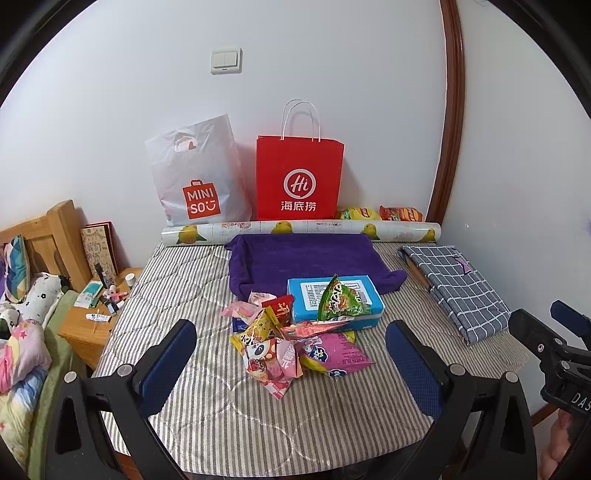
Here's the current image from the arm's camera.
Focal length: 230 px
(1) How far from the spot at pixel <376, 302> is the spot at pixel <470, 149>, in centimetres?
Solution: 71.3cm
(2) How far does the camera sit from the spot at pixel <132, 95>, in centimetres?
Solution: 43.7cm
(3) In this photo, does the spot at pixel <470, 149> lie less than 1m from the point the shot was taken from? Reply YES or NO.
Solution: YES
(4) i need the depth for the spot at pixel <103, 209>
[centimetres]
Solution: 61.9cm
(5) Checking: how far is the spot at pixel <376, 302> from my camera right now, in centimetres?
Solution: 36.3cm
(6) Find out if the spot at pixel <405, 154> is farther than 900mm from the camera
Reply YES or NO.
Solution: NO
